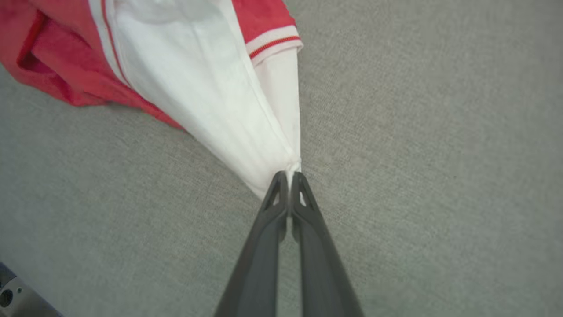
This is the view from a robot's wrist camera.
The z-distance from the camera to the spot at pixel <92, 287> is 0.138 meters.
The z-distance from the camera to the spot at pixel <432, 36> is 0.168 meters.
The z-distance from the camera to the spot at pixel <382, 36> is 0.165 meters.
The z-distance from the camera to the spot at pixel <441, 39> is 0.167 meters.
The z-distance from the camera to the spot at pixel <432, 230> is 0.138 meters.
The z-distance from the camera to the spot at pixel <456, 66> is 0.162 meters.
